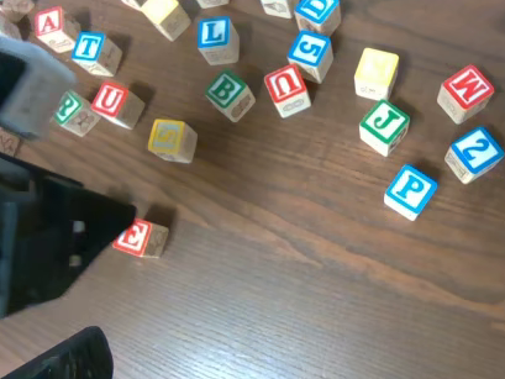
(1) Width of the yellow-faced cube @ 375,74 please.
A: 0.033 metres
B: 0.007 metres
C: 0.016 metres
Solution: A
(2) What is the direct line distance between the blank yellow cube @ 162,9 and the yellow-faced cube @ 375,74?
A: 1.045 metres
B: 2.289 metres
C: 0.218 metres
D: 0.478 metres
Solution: C
